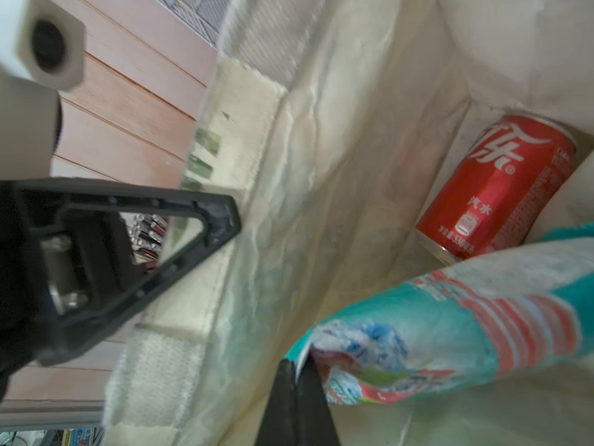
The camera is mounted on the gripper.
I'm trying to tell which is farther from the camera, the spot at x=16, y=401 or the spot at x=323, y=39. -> spot at x=16, y=401
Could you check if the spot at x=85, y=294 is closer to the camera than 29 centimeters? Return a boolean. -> true
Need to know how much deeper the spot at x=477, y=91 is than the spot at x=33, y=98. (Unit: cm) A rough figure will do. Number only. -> 10
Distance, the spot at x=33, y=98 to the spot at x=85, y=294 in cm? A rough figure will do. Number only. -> 9
